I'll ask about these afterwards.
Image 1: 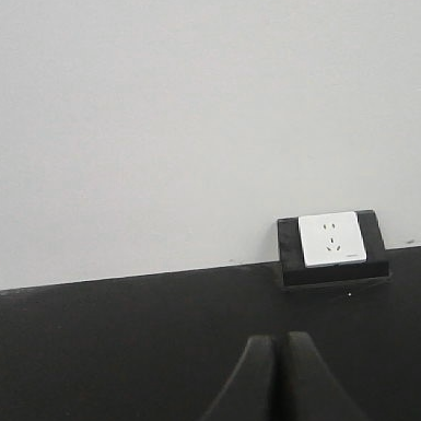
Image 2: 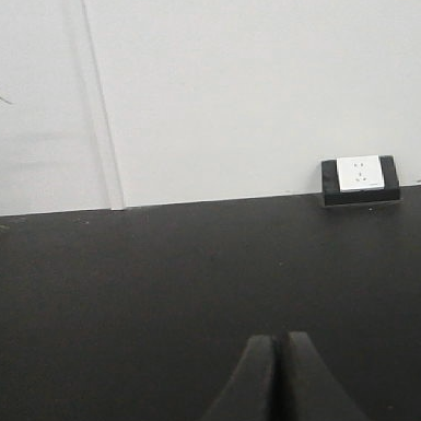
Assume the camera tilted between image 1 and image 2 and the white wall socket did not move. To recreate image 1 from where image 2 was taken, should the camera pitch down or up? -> up
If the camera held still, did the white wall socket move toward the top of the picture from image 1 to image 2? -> yes
